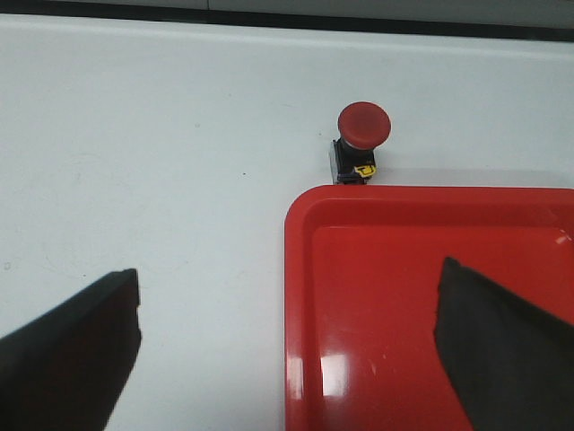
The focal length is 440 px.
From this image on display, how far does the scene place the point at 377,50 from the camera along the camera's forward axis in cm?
44.5

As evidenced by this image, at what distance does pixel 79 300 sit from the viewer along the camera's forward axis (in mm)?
84

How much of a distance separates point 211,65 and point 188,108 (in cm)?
5.3

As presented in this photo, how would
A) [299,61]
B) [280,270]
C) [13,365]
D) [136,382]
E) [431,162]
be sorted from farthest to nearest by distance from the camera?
[299,61] > [431,162] > [280,270] > [136,382] > [13,365]

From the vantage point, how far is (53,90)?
0.402 metres

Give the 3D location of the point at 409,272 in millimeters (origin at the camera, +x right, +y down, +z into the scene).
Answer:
(97, 61, 351)

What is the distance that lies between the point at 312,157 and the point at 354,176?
5.1 cm

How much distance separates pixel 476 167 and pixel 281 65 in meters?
0.205

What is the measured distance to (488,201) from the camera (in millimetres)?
348

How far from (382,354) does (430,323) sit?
0.145ft

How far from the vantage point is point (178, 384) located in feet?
1.020

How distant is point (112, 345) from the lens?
8.9 centimetres

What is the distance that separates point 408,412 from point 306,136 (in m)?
0.234

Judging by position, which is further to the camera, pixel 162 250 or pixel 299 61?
pixel 299 61

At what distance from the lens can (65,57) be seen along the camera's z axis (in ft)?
1.370

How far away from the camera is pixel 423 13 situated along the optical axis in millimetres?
442

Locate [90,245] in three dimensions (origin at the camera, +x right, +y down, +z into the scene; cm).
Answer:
(-15.5, 3.9, 34.7)

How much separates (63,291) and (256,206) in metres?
0.159

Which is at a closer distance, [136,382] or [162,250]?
[136,382]

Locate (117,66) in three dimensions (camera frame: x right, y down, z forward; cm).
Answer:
(-16.1, -12.1, 41.7)

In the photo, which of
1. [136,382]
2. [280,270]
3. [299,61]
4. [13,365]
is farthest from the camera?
[299,61]

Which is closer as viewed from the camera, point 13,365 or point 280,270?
point 13,365

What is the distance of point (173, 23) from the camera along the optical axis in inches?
17.44
